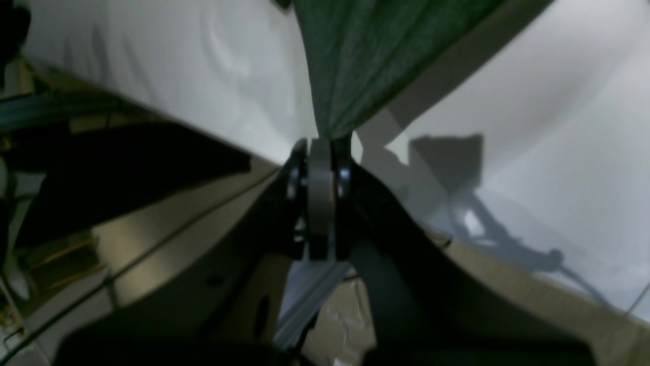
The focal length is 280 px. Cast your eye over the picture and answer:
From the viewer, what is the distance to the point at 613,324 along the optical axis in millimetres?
767

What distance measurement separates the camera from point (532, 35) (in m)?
0.165

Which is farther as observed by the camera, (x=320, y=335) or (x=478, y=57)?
(x=320, y=335)

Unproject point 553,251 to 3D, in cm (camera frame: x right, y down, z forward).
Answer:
(16.3, 4.9, 19.8)

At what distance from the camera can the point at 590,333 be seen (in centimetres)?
80.7

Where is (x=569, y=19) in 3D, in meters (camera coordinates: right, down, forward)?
(0.138, -0.093, 0.155)

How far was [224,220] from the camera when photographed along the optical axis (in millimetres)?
1614

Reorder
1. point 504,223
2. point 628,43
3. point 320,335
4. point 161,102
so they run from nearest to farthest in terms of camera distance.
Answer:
point 628,43 < point 504,223 < point 161,102 < point 320,335

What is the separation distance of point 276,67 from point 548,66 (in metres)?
0.199

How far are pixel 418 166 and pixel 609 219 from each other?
12.4 cm

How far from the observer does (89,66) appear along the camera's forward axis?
39.9 cm

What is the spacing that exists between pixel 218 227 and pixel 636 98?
5.774 ft

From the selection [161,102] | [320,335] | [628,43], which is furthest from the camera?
[320,335]

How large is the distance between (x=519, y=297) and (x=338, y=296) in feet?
2.379

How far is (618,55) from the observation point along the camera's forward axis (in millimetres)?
151

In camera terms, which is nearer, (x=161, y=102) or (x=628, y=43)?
(x=628, y=43)

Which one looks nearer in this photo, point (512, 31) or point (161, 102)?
point (512, 31)

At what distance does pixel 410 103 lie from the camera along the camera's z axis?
0.211m

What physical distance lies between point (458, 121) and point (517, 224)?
0.088 metres

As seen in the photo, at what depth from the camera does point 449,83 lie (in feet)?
0.637

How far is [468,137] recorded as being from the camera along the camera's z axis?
0.658 ft

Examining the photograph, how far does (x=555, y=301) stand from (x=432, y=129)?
3.106 feet

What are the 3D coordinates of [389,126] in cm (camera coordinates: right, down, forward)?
(5.2, -4.6, 22.5)
